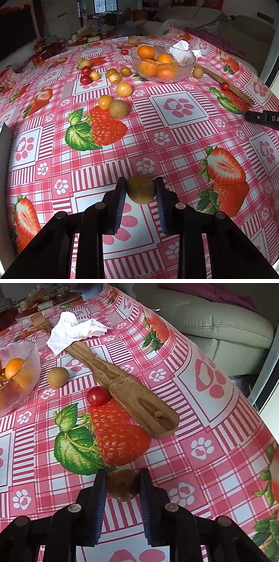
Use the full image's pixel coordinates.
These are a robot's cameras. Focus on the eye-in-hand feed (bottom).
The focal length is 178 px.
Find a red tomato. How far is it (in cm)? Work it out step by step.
Location: (98, 396)
Endpoints: (88, 402), (106, 390)
Apparent size = sqrt((106 - 88)^2 + (402 - 390)^2) = 22 px
Actual size ≈ 2.0 cm
Depth = focal length * actual size / apparent size = 178 * 2.0 / 22 = 16.2 cm
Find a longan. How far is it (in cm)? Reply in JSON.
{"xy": [57, 376], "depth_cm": 18.6}
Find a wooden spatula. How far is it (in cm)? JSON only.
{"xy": [126, 389], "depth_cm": 17.0}
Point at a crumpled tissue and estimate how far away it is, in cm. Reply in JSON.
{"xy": [73, 330], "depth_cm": 22.9}
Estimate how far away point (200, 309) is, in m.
0.452
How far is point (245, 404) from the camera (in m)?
0.100
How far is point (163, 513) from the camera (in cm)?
7.6
